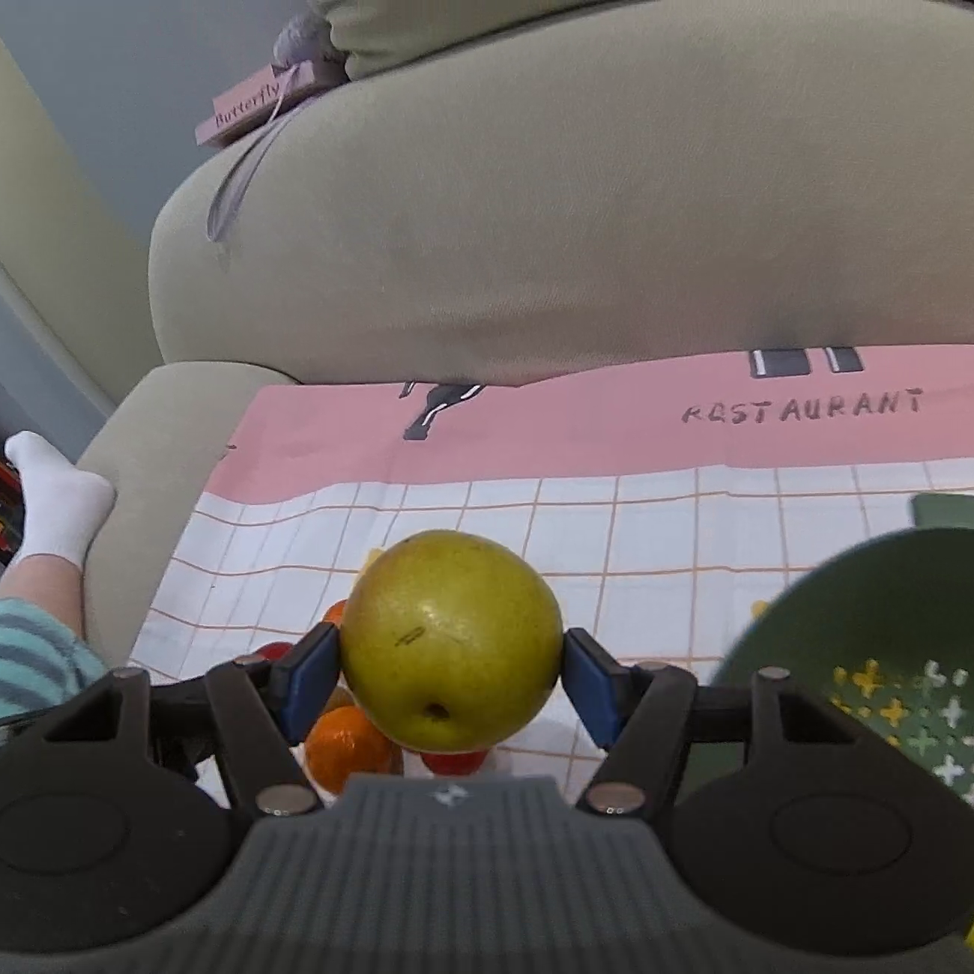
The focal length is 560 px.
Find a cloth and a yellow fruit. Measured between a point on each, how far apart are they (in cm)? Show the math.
Cloth: at (21, 661), depth ≈ 29.6 cm
Yellow fruit: at (450, 627), depth ≈ 12.1 cm
Offset across the image ≈ 31.4 cm
Depth offset = 29.6 − 12.1 = 17.5 cm
Total distance = √(offset across the image² + depth offset²) = √(31.4² + 17.5²) = 35.9 cm
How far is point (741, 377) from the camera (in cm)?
33.5
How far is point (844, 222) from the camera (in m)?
0.275
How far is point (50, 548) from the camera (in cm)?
41.4
